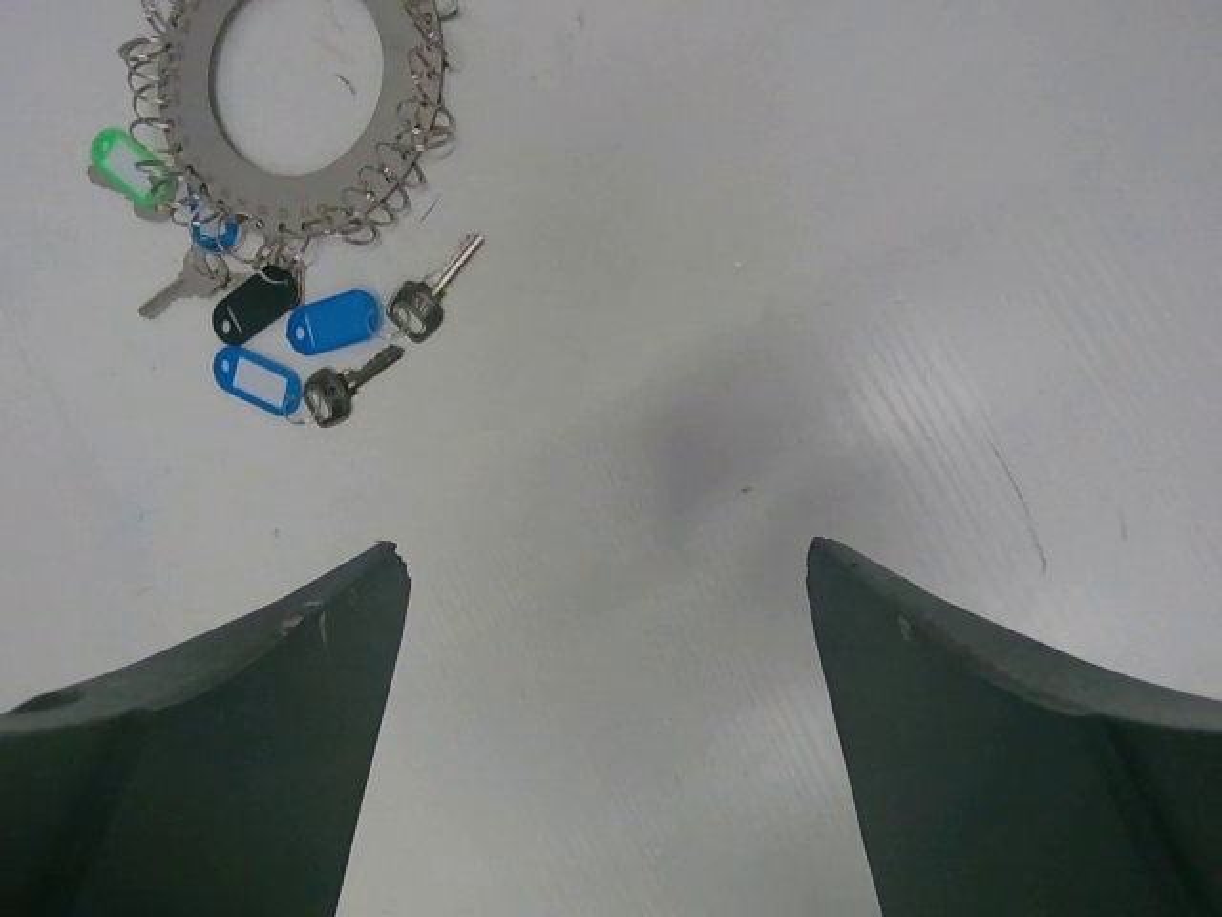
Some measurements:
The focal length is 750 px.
Rejecting the object shown lower in the frame, which of the black tag @ [249, 306] or the green tag @ [125, 163] would be chosen?
Answer: The green tag.
After a horizontal flip of this frame, like a selfie preview, where would the black tag @ [249, 306] appear: right or left?
Answer: Right.
